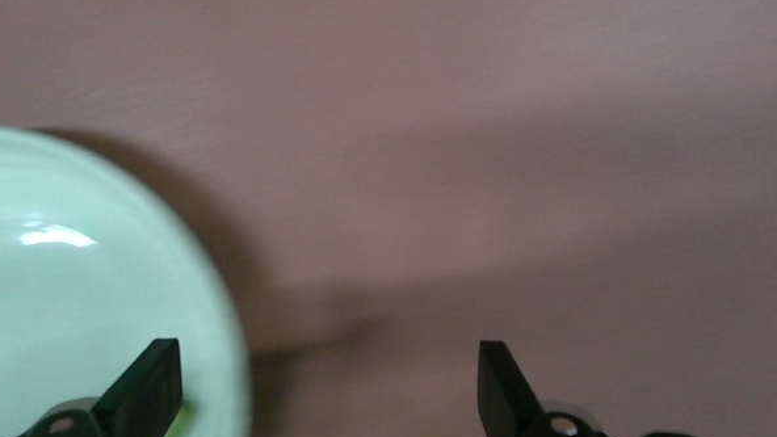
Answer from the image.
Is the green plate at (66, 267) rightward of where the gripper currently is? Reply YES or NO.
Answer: NO.
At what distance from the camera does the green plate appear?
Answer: 0.21 m.
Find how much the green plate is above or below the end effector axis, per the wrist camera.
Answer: 0.02 m up.
